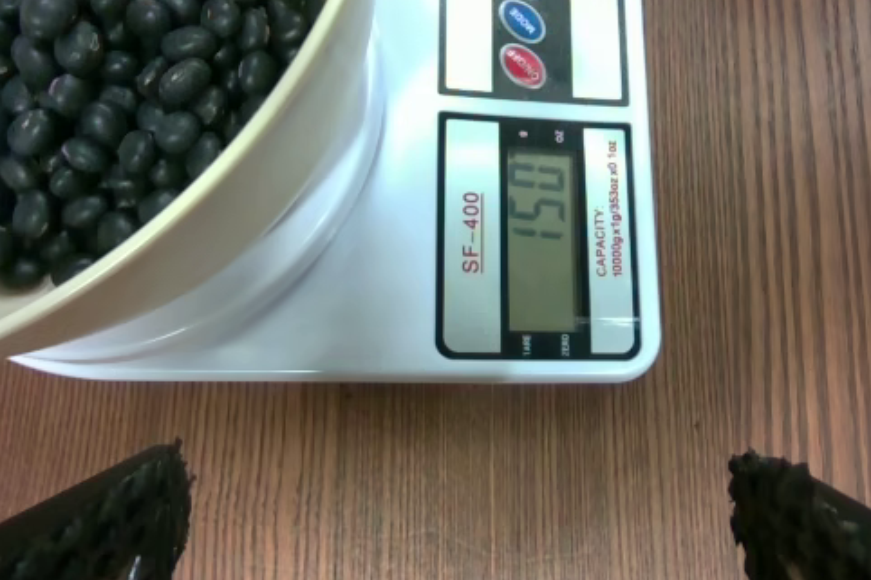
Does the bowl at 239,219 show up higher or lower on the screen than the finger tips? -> higher
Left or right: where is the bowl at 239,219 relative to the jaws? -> left
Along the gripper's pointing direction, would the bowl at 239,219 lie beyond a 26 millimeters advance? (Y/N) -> N
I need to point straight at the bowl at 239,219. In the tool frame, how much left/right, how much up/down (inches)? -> 1.3 inches left, then 1.6 inches up
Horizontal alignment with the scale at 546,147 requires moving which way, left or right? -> right
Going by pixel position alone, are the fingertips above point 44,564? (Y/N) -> Y
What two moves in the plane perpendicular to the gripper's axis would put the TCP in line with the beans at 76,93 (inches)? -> 3.3 inches left, then 2.1 inches up
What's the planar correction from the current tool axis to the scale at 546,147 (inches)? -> 0.8 inches right, then 1.2 inches up
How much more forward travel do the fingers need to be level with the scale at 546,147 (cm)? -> 9.4 centimeters
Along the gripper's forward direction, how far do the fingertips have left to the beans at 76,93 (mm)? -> 55 millimeters
